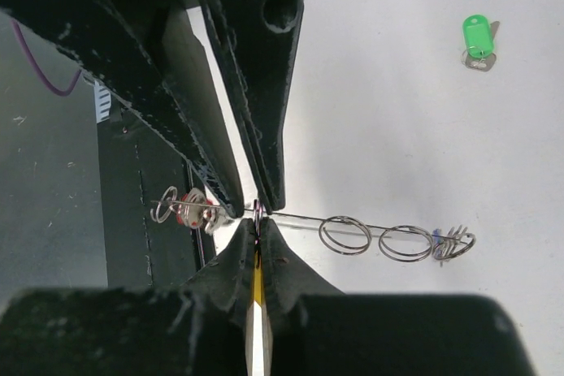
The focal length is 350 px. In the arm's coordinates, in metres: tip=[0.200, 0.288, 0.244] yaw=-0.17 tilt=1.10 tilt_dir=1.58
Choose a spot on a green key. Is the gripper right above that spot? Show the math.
Green key: pixel (475, 27)
Going straight down, the gripper lands at: (333, 240)
Error right in the image ≈ 0.149 m
Error up in the image ≈ 0.207 m
Image right, in the arm's axes = (cos(yaw), sin(yaw)) = (cos(-0.17), sin(-0.17)) = (0.986, -0.169)
Image up, in the arm's axes = (-sin(yaw), cos(yaw)) = (0.169, 0.986)
Move = error right × image right + error up × image up = 0.149 × (0.986, -0.169) + 0.207 × (0.169, 0.986) = (0.182, 0.179) m
Target = tip + move = (0.200, 0.288) + (0.182, 0.179) = (0.382, 0.467) m
Distance to move = √(0.182² + 0.179²) = 0.255 m
Lined up (within 0.02 m)? 0.255 ≥ 0.02, so no
